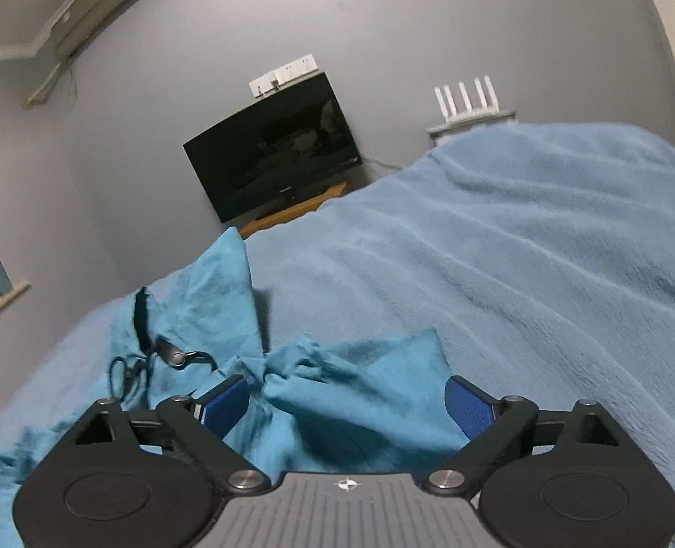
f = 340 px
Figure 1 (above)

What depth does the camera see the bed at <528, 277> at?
269 millimeters
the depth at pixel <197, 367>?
347 millimeters
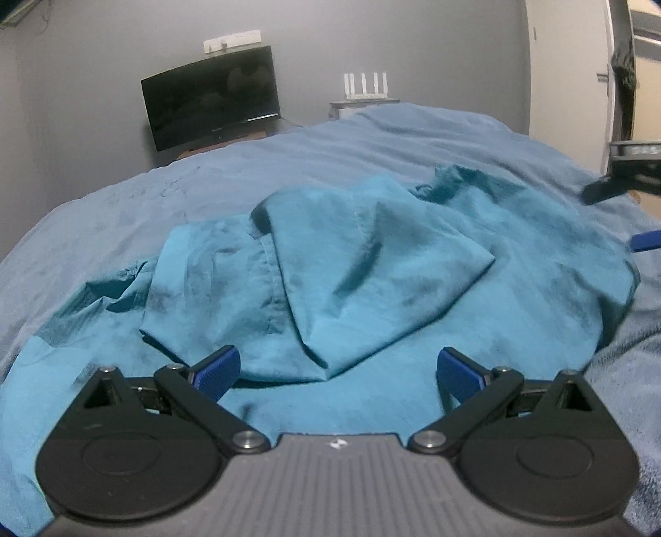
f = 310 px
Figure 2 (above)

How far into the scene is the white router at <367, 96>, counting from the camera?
1862 millimeters
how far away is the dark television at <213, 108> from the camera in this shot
1567 millimeters
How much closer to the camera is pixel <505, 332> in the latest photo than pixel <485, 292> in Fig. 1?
65 millimeters
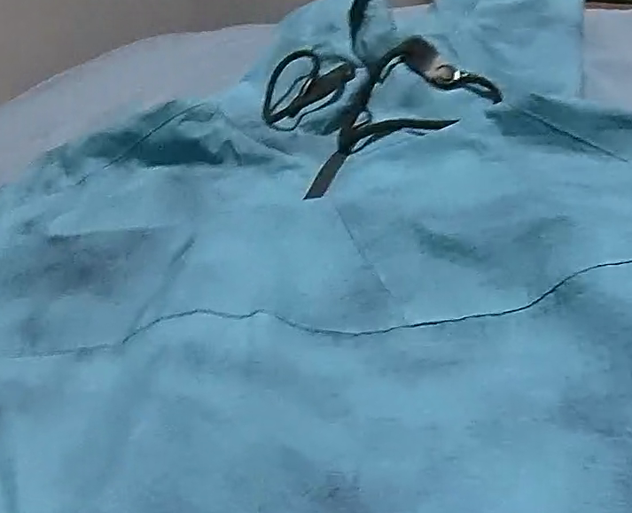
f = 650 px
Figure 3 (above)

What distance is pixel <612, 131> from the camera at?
394 millimeters
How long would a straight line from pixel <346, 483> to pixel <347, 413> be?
31 millimeters
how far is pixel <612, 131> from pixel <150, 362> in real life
308 millimeters
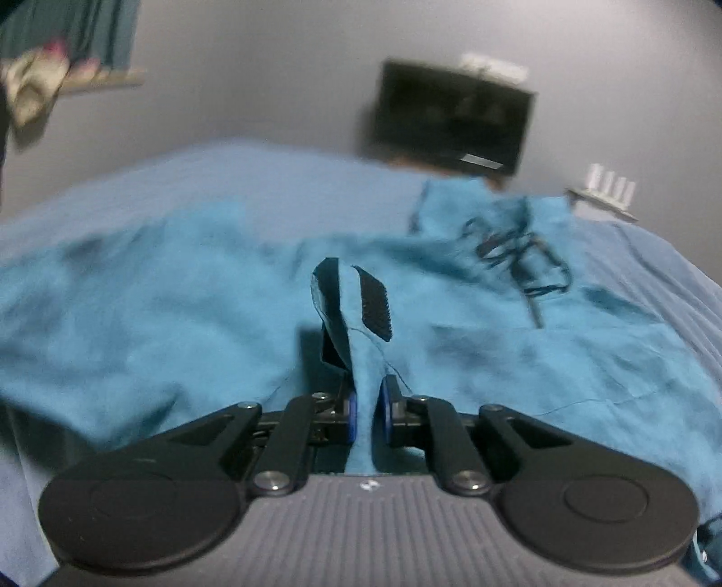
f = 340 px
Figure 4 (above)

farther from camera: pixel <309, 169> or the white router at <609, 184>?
The white router at <609, 184>
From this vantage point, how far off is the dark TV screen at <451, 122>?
1610 millimeters
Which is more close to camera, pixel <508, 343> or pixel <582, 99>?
Pixel <508, 343>
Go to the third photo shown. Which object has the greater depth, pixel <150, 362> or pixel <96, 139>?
Pixel <96, 139>
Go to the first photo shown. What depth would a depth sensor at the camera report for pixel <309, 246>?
608 millimeters
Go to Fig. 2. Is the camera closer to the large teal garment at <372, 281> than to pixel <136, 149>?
Yes
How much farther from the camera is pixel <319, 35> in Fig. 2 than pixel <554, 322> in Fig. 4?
1276 millimeters
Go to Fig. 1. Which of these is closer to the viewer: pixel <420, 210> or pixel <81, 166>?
Pixel <420, 210>
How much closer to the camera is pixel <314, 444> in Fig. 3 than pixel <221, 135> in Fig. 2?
1489 millimeters
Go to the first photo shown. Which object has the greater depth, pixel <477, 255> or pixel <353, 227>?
Pixel <353, 227>
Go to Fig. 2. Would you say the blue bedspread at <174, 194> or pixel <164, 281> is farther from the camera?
The blue bedspread at <174, 194>
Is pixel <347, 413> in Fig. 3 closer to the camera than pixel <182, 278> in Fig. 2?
Yes
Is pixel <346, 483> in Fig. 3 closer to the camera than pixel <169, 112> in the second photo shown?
Yes
